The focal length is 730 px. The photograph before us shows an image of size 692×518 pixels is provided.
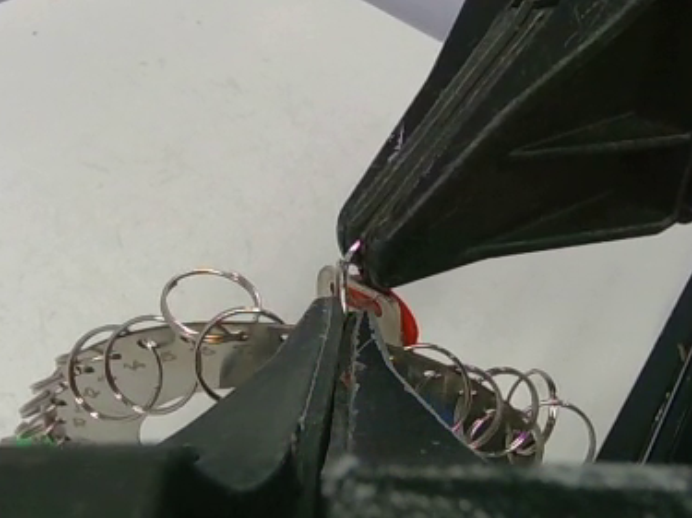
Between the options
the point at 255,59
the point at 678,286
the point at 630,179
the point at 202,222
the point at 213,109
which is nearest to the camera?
the point at 630,179

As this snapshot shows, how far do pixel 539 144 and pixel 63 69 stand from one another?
24.54 inches

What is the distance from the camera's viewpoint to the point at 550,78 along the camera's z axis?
0.472ft

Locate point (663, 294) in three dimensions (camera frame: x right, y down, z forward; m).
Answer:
(0.276, 0.030, 0.622)

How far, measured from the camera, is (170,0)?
77.8 cm

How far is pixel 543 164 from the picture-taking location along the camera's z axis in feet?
0.519

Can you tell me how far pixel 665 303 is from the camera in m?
0.614

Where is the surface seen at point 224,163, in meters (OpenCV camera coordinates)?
(-0.105, -0.084, 0.633)

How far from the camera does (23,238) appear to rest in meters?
0.547

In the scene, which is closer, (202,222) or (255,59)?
(202,222)

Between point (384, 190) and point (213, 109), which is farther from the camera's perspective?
point (213, 109)

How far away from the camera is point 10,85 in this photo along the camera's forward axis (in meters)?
0.649

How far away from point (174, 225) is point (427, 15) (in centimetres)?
45.7

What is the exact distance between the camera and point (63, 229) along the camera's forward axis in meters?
0.558

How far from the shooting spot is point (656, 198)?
0.559 ft

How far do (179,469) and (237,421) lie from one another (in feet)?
0.160

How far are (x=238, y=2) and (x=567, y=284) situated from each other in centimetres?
47.2
